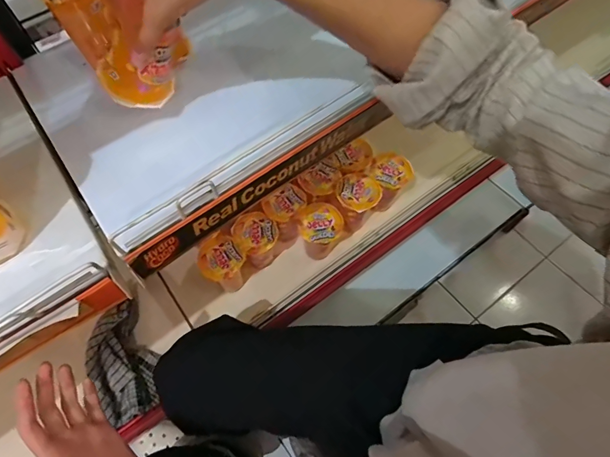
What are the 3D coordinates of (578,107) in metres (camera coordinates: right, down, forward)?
(0.169, -0.075, 0.255)

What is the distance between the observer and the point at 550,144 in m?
0.261

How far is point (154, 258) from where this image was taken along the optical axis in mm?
350

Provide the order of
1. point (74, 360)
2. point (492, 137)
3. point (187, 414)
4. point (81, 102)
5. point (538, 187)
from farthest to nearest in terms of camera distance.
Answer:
point (74, 360) → point (187, 414) → point (81, 102) → point (492, 137) → point (538, 187)

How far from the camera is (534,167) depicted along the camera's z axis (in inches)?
10.86

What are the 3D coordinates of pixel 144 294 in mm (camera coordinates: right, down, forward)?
(-282, 116, 671)

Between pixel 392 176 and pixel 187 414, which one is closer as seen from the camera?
pixel 187 414

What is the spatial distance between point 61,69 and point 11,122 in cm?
8.7

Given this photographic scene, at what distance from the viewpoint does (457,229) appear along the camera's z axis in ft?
3.387

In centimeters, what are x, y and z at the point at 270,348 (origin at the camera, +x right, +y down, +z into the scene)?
(-4.6, 15.7, 50.9)

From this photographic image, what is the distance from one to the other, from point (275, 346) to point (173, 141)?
28.5 centimetres

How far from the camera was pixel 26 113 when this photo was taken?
1.349 ft

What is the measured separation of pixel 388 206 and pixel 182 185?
454mm

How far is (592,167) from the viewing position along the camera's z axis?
239 millimetres

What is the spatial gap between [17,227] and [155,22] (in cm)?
21.5

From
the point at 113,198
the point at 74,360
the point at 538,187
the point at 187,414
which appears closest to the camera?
the point at 538,187

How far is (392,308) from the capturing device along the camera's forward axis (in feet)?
3.263

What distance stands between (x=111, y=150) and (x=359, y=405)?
408mm

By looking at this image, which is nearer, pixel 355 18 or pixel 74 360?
pixel 355 18

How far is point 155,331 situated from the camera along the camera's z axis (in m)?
0.642

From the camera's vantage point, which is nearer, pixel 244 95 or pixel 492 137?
pixel 492 137

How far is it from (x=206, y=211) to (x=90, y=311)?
0.133 meters

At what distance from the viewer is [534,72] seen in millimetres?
288
